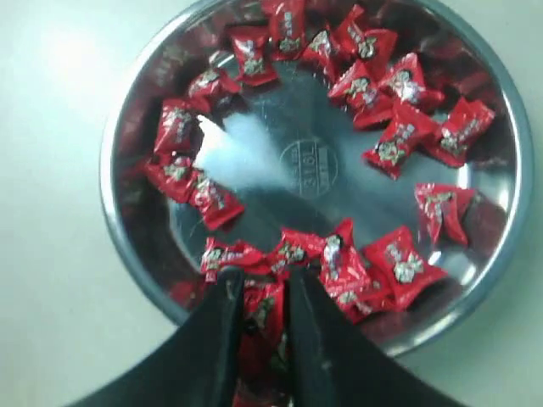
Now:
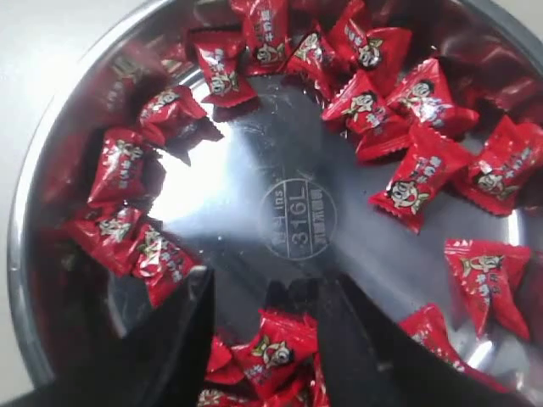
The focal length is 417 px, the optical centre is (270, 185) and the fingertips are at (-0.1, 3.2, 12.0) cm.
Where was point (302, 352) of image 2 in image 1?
[312, 253]
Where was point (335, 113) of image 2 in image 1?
[338, 92]
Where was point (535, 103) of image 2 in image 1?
[484, 89]
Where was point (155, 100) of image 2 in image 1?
[201, 78]
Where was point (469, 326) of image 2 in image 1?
[429, 240]
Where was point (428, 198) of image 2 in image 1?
[404, 154]
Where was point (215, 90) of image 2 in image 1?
[246, 72]
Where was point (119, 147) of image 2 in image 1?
[175, 112]
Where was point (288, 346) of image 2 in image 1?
[302, 248]
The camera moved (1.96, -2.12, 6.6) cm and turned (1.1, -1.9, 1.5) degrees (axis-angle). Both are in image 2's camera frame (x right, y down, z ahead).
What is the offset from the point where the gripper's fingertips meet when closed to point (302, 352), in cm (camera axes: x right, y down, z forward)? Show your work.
In image 1: (312, 253)
Lens distortion: small
With the camera's turn undone = (312, 253) rotated by (-1.1, 1.9, -1.5) degrees = (328, 260)
Shift in y = 260 − 352 = -92 px
Pixels from centre = 260 − 185 = 75 px
Depth = (focal length × move down − pixels from centre × move ahead) ÷ shift = (417 × (-2.12) − 75 × 6.6) ÷ (-92) = (-884.04 − 495) ÷ (-92) = -1379.04 ÷ (-92) = 15.0 cm
Right of the camera = (x − centre x) × depth ÷ focal length = (302 − 270) × 15.0 ÷ 417 = 1.2 cm
Down from the camera = (y − centre y) × depth ÷ focal length = (352 − 185) × 15.0 ÷ 417 = 6.0 cm
From the fingertips = (right, down, depth) − fingertips = (1.2, 6.0, 15.0) − (-0.1, 3.2, 12.0) = (1.3, 2.8, 3.0) cm
Between the fingers? no
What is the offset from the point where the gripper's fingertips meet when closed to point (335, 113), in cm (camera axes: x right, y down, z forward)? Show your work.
In image 1: (338, 92)
Lens distortion: small
With the camera's turn undone = (338, 92) rotated by (-1.1, 1.9, -1.5) degrees = (350, 98)
Shift in x = 350 − 335 = 15 px
Pixels from centre = 350 − 270 = 80 px
Depth = (focal length × move right − pixels from centre × move ahead) ÷ shift = (417 × 1.96 − 80 × 6.6) ÷ 15 = (817.32 − 528) ÷ 15 = 289.32 ÷ 15 = 19.3 cm
Right of the camera = (x − centre x) × depth ÷ focal length = (335 − 270) × 19.3 ÷ 417 = 3.0 cm
Down from the camera = (y − centre y) × depth ÷ focal length = (113 − 185) × 19.3 ÷ 417 = -3.3 cm
From the fingertips = (right, down, depth) − fingertips = (3.0, -3.3, 19.3) − (-0.1, 3.2, 12.0) = (3.1, -6.5, 7.3) cm
Between the fingers? no
